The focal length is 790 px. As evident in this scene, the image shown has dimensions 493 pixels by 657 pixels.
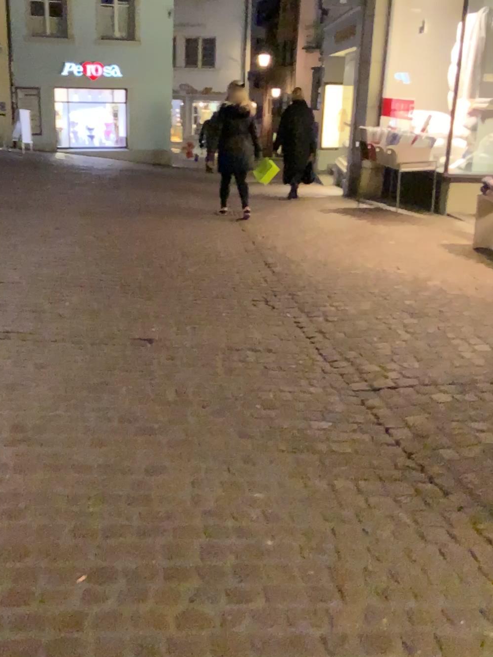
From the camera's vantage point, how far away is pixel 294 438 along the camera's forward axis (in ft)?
10.4

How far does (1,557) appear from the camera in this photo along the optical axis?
218cm

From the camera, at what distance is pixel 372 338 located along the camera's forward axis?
4.54 metres

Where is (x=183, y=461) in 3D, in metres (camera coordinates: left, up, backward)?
(0.23, -0.49, -2.89)

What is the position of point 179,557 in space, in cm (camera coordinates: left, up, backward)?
(19, -67, -228)

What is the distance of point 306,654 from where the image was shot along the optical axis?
6.30 feet

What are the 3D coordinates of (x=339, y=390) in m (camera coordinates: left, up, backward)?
(-0.44, -0.29, -3.73)

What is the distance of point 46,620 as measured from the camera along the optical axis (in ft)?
6.38

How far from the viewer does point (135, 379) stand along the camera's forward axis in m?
3.63

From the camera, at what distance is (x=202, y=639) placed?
194 cm

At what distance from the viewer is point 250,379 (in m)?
3.78

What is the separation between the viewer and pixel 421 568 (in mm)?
2339

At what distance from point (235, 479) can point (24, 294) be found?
253 centimetres
